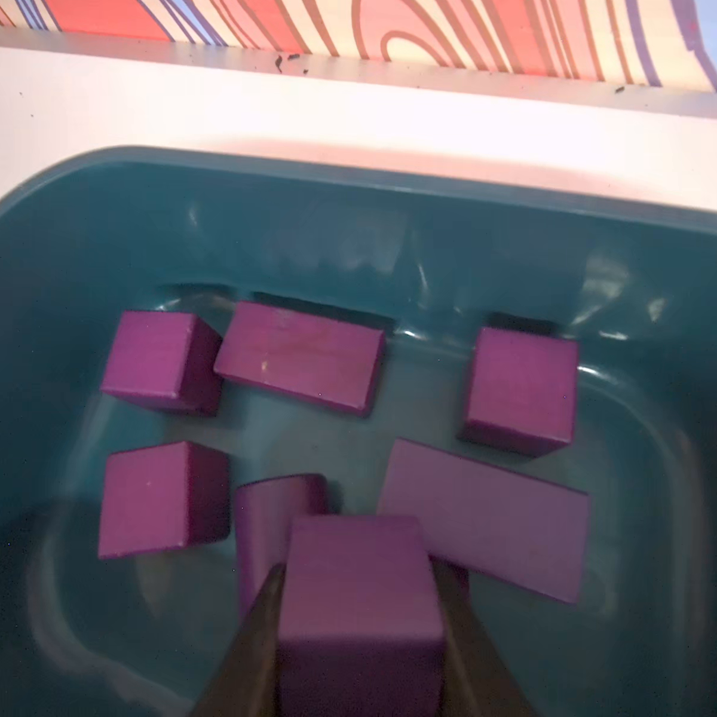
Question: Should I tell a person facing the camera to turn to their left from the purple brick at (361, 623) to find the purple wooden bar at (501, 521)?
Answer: Yes.

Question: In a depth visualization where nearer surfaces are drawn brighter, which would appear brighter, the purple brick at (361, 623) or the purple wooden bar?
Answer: The purple brick.

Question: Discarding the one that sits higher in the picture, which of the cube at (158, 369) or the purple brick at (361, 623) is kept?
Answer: The purple brick.

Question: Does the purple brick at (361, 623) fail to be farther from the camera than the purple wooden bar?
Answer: Yes.

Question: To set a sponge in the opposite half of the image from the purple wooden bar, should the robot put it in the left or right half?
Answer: Left.

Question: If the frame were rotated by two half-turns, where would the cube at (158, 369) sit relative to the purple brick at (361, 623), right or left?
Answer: Left.

